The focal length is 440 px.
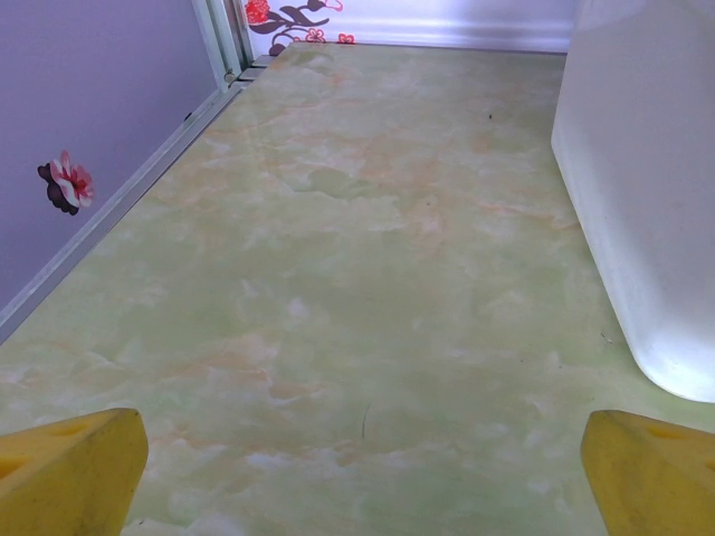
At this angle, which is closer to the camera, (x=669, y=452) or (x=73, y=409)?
(x=669, y=452)

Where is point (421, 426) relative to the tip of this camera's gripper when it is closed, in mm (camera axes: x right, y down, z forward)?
(24, 31, 73)

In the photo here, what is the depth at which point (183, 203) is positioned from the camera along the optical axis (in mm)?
272

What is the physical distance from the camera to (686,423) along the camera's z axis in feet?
0.531

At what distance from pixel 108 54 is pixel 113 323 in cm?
23.6

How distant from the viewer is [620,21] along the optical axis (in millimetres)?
173

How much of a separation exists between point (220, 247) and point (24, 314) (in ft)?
0.379

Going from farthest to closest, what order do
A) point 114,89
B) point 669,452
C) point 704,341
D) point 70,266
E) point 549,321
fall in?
point 114,89, point 70,266, point 549,321, point 704,341, point 669,452

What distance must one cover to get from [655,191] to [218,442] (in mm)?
185

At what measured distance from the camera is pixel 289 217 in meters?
0.257

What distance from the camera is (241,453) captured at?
6.51 inches

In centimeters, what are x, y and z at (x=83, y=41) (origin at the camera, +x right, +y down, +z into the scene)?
(-19.6, -16.1, 31.0)

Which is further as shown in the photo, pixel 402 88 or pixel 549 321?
pixel 402 88

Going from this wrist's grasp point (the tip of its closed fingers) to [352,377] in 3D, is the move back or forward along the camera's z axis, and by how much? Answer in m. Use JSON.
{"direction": "forward", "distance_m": 0.089}

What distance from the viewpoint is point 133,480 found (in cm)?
9.1

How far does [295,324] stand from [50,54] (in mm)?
258

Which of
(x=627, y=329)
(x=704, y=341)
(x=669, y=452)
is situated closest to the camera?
(x=669, y=452)

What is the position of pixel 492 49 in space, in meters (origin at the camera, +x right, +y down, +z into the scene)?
(0.123, -0.199, 0.399)

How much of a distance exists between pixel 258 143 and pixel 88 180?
0.447 ft

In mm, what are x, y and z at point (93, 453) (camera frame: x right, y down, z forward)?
(-47, 33, 78)

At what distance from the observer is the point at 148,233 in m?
0.255

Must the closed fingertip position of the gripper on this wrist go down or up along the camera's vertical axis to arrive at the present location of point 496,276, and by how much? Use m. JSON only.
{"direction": "up", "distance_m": 0.025}

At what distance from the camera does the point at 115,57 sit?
33.9cm

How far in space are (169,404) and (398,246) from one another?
0.434ft

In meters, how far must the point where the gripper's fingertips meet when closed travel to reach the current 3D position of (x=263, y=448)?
0.089

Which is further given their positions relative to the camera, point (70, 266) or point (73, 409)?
point (70, 266)

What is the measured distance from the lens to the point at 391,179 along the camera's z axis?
275mm
